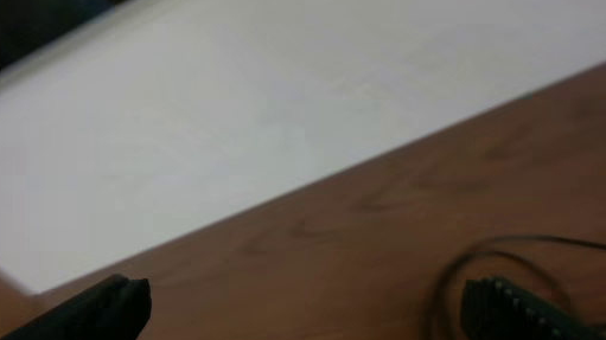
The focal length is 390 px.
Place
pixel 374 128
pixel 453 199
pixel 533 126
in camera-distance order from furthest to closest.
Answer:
pixel 374 128 > pixel 533 126 > pixel 453 199

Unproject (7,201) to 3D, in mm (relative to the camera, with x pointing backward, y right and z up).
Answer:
(-672, -514, -56)

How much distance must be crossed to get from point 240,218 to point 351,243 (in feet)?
0.790

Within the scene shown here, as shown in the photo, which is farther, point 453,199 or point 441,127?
point 441,127

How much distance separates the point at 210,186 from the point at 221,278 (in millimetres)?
164

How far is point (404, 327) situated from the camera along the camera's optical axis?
410mm

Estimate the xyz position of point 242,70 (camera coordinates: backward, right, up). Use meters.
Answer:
(-0.561, -0.088, 0.146)

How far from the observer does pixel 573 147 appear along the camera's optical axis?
0.485 metres

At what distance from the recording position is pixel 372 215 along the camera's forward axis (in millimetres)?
555

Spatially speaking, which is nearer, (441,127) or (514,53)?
(514,53)

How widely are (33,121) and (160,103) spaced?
0.654 feet

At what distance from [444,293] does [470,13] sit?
0.380m

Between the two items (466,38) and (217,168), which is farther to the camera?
(217,168)

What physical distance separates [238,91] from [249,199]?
207mm

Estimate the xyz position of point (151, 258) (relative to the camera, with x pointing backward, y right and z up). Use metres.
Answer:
(-0.723, -0.283, -0.166)

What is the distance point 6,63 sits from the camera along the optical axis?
2.077 ft

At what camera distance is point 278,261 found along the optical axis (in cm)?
56.9

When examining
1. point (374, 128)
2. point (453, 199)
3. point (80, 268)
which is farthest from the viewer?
point (80, 268)

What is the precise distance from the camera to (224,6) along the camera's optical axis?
51.0 cm

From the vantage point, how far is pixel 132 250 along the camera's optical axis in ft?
2.466

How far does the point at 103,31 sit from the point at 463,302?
1.855 ft

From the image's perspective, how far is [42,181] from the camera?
652mm

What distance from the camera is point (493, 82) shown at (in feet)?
1.936
